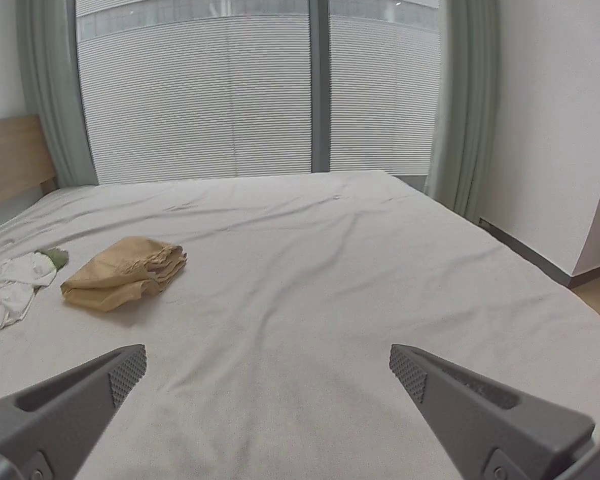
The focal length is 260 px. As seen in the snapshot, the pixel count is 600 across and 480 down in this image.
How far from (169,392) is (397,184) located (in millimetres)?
1218

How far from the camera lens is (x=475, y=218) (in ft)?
5.308

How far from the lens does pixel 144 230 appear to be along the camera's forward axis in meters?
0.749

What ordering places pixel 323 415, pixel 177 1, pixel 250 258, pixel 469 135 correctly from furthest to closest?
pixel 469 135
pixel 177 1
pixel 250 258
pixel 323 415

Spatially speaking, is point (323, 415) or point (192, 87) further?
point (192, 87)

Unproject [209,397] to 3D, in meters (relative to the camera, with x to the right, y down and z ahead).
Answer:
(-0.118, 0.220, 0.321)

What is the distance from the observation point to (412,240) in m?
0.735

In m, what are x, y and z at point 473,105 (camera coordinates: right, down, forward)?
(1.043, -0.755, 1.289)

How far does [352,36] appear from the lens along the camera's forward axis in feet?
3.762

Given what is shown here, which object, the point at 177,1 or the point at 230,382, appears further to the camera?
the point at 177,1

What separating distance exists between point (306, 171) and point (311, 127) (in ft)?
0.871

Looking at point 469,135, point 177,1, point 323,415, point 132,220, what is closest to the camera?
point 323,415

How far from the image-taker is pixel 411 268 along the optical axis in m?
0.609

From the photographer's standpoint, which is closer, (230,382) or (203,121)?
(230,382)

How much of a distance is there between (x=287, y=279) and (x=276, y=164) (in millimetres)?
1068

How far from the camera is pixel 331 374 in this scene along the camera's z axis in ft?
1.197

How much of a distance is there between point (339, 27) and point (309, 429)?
1.578m

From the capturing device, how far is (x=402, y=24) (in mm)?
1137

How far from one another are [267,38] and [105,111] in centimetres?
102.2

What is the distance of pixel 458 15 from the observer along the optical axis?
1.052 m

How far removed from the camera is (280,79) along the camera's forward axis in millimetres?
1292

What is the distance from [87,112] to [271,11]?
3.977 ft

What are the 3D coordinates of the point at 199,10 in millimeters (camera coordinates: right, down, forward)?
(-506, -1223, 1028)
